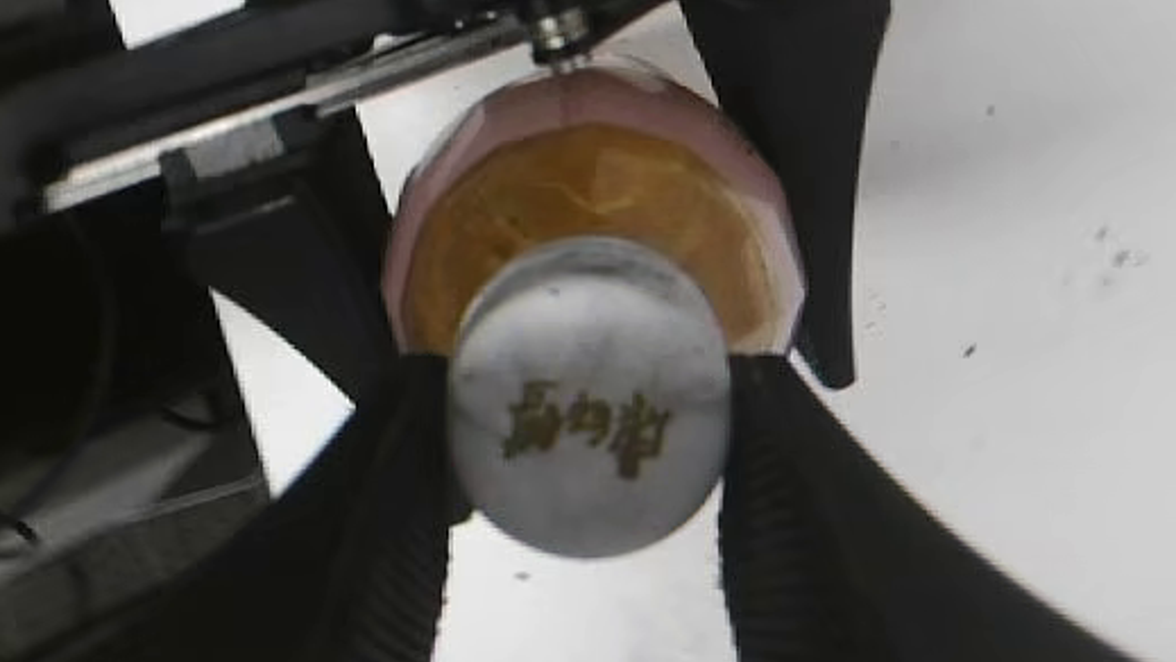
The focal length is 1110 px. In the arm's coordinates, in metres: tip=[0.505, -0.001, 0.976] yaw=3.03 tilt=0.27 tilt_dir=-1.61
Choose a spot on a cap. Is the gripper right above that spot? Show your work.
Cap: at (585, 427)
Where the gripper would land: (590, 440)
Offset right in the picture ≈ -0.001 m
Offset up in the picture ≈ 0.005 m
Picture right, in the arm's axes = (cos(yaw), sin(yaw)) = (cos(3.03), sin(3.03)) = (-0.994, 0.111)
Picture up, in the arm's axes = (-sin(yaw), cos(yaw)) = (-0.111, -0.994)
Move = offset right * picture right + offset up * picture up = -0.001 * (-0.994, 0.111) + 0.005 * (-0.111, -0.994) = (0.000, -0.005) m
Goal = tip + move = (0.505, -0.001) + (0.000, -0.005) = (0.505, -0.006) m
Length of the move = sqrt(0.000^2 + (-0.005)^2) = 0.005 m
Lined up (within 0.02 m)? 0.005 < 0.02, so yes
